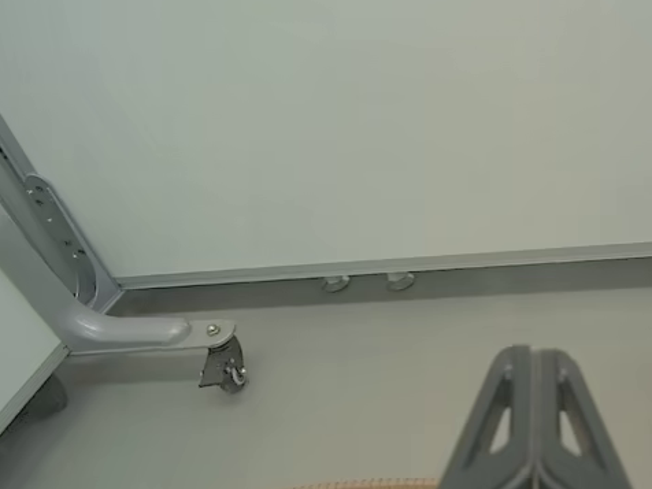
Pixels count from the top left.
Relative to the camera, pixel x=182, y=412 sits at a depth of 923 mm.
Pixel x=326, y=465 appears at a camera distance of 755 mm.
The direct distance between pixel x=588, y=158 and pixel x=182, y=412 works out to 597 mm.
